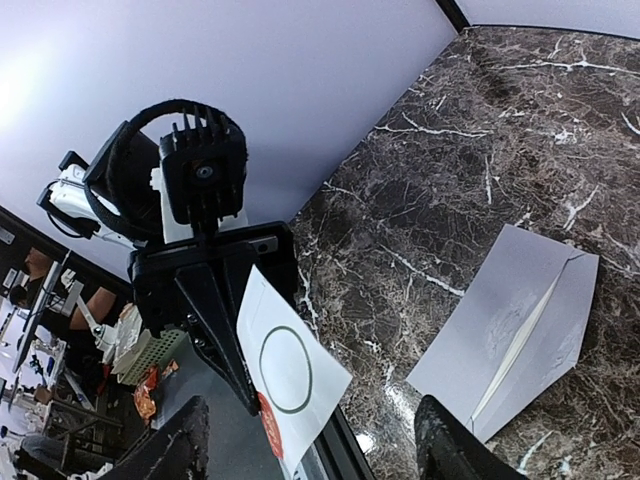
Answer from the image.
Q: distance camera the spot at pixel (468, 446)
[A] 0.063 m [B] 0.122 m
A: A
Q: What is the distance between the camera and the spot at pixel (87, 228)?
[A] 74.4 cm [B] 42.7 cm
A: B
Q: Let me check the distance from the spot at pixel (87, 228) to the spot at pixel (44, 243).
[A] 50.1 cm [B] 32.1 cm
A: B
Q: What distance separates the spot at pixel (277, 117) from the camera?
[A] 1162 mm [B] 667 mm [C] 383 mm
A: B
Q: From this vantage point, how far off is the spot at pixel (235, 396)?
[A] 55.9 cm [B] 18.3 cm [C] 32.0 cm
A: A
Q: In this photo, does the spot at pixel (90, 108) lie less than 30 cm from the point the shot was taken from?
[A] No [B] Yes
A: A
